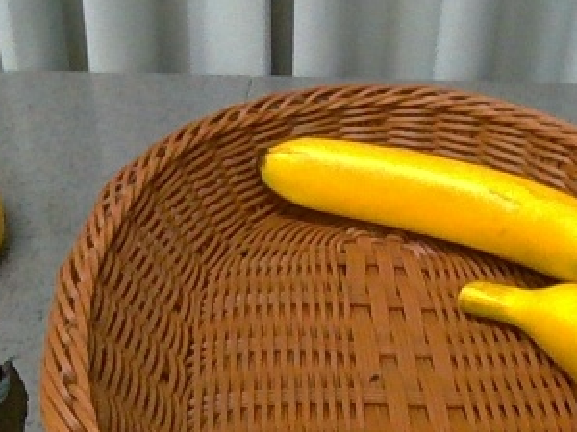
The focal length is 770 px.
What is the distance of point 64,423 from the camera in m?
0.208

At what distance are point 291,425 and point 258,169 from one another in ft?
0.507

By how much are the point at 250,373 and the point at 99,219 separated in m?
0.088

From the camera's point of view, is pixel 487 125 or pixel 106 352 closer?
pixel 106 352

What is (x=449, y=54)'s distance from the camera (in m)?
0.643

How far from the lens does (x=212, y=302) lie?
34.9 centimetres

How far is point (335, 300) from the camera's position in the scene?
353mm

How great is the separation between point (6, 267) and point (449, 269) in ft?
0.731

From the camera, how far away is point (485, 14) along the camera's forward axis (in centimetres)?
62.0

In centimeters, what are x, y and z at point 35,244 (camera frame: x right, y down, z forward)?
(-13.7, 1.6, 40.8)

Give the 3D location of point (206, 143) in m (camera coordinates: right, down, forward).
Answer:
(-0.041, -0.037, 0.382)

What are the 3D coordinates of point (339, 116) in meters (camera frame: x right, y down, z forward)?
(0.027, -0.054, 0.418)

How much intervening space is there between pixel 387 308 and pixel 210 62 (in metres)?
0.364

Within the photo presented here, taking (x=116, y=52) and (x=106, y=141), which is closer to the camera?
(x=106, y=141)

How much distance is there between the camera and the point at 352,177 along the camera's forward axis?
0.383m

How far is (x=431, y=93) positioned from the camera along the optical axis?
1.375 ft

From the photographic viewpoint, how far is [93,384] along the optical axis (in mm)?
230

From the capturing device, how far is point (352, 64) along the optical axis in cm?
65.8

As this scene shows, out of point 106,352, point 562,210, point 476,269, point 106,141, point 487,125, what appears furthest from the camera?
point 106,141

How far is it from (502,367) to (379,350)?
50 mm

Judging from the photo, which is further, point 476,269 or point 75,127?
point 75,127

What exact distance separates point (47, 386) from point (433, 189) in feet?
0.694

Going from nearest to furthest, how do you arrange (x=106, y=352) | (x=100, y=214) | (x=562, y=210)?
(x=106, y=352) < (x=100, y=214) < (x=562, y=210)
